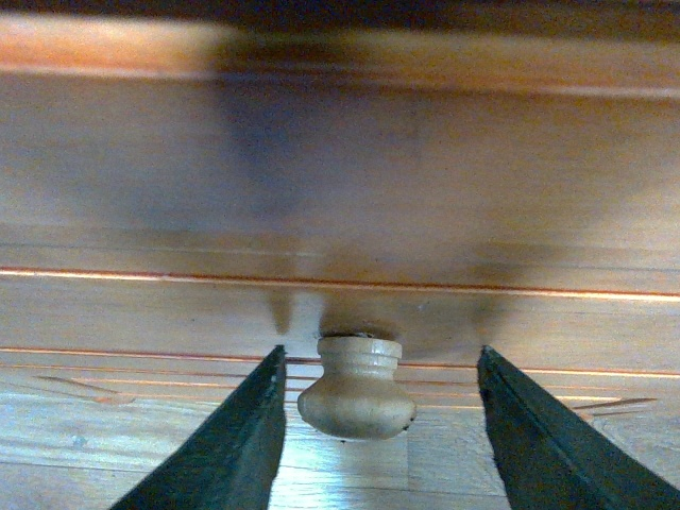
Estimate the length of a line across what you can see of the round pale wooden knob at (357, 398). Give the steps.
Actual size ≈ 2.2 cm
Edge pixels: (357, 332), (357, 439)
Size in the image = 439 - 332 = 107 px
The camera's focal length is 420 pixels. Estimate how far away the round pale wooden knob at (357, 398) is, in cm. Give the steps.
Distance = focal length * actual size / size in the image = 420 * 2.2 / 107 = 8.6 cm
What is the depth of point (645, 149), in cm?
3.8
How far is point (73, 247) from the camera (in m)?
0.06
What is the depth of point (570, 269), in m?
0.06
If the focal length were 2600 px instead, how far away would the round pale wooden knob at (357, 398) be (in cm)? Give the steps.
Distance = focal length * actual size / size in the image = 2600 * 2.2 / 107 = 53.5 cm
